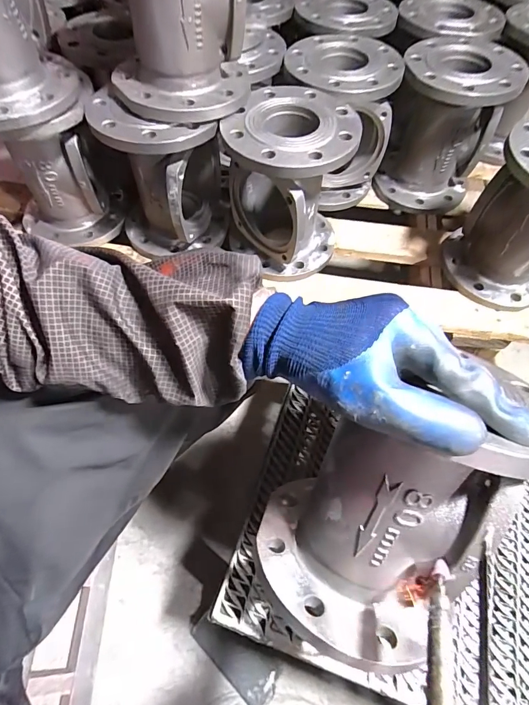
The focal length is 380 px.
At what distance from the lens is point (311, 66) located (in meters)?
0.624

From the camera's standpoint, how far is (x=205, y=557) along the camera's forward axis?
60.0cm

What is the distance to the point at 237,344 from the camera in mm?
221

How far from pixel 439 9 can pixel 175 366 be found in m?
0.871

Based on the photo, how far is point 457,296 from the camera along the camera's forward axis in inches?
25.50

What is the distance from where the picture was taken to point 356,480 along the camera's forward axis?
293 mm

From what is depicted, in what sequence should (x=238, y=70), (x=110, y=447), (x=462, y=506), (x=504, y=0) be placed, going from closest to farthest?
1. (x=462, y=506)
2. (x=110, y=447)
3. (x=238, y=70)
4. (x=504, y=0)

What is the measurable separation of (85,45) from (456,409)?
812 mm

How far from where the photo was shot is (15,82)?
1.615 feet

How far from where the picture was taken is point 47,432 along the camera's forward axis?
284 millimetres

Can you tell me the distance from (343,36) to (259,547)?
803 millimetres

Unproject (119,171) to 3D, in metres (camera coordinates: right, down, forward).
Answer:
(-0.283, -0.350, 0.739)

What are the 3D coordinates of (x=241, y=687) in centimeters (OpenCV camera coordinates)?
(-3.3, 47.7, 51.9)

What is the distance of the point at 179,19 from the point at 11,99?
0.241m

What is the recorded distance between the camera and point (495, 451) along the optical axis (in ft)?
0.665

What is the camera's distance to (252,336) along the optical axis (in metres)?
0.230

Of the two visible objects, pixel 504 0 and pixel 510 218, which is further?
pixel 504 0

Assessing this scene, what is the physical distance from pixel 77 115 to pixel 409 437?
60.8 cm

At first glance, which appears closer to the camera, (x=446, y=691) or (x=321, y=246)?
(x=446, y=691)

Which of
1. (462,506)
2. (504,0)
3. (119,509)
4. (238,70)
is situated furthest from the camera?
(504,0)

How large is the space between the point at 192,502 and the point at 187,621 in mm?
172

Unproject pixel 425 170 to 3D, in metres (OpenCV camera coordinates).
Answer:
(0.307, -0.346, 0.736)

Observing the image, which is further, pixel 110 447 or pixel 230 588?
pixel 230 588
